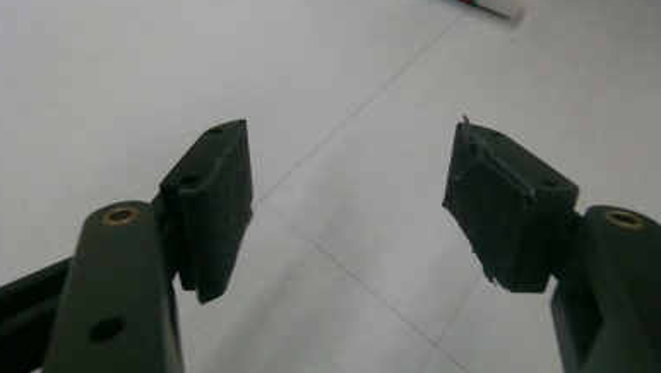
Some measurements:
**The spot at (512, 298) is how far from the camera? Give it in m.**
0.154

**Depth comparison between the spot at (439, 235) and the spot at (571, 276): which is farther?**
spot at (439, 235)

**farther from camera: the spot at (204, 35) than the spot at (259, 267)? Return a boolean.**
true

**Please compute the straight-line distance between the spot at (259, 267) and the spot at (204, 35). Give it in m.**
0.143

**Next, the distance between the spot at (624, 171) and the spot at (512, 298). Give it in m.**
0.101

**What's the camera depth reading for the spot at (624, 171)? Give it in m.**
0.192

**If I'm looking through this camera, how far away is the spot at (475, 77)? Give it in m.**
0.216

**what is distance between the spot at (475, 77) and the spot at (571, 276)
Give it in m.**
0.165

